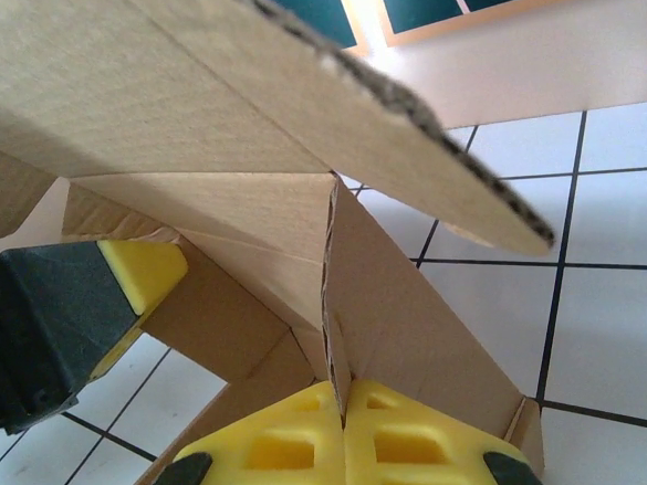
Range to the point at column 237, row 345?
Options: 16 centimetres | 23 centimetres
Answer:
23 centimetres
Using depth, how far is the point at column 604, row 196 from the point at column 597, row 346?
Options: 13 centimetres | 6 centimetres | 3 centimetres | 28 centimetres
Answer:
13 centimetres
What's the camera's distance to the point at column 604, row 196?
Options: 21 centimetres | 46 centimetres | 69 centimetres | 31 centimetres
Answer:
31 centimetres
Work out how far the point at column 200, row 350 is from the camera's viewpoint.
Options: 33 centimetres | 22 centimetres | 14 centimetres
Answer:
22 centimetres
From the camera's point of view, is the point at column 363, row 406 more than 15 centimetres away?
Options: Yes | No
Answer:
No
